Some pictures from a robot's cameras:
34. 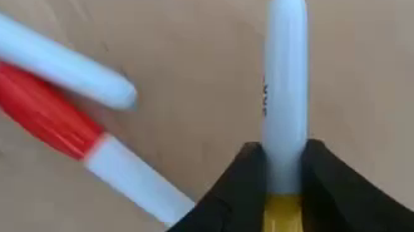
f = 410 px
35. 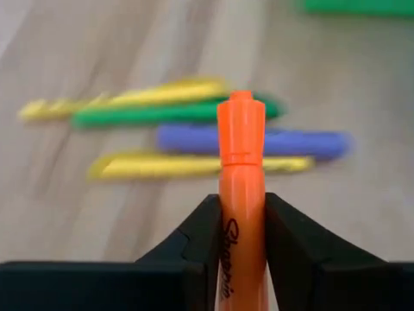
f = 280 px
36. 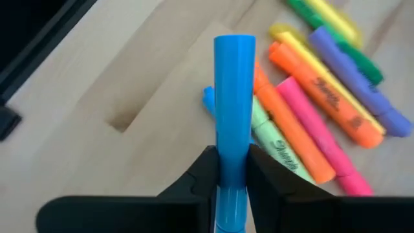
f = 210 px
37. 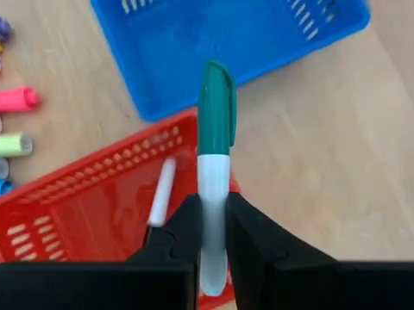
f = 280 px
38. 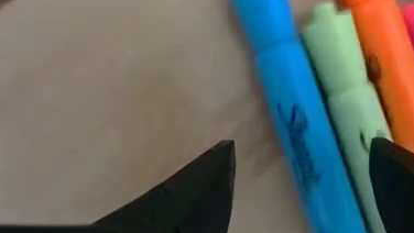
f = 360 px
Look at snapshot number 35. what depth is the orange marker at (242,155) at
9.3 centimetres
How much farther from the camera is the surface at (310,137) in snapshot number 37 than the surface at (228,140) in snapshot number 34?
9.2 centimetres
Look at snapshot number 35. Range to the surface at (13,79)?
19.0 centimetres
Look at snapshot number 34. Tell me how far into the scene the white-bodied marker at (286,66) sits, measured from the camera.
9.8 centimetres
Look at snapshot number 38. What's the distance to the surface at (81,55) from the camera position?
13.1 centimetres
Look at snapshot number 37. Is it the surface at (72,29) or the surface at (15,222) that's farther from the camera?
the surface at (72,29)
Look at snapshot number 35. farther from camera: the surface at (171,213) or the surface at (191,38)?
the surface at (191,38)
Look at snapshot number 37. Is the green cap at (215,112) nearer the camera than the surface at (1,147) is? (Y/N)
Y
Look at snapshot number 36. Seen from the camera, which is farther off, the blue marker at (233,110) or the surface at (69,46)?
the surface at (69,46)
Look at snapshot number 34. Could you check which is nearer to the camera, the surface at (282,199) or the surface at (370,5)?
the surface at (282,199)
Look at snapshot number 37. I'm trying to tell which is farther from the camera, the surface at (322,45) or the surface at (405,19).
the surface at (405,19)
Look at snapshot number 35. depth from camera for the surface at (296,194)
17.4 centimetres
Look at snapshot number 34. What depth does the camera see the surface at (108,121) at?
13.4 centimetres
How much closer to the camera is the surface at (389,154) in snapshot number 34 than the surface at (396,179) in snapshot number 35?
4.0 centimetres
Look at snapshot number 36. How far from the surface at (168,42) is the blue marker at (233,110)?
14.0 centimetres
